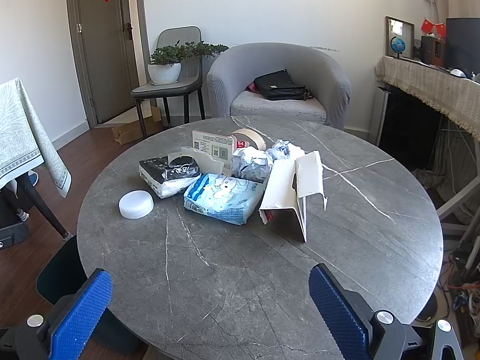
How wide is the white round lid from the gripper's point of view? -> 39 mm
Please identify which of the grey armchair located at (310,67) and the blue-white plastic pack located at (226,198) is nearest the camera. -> The blue-white plastic pack
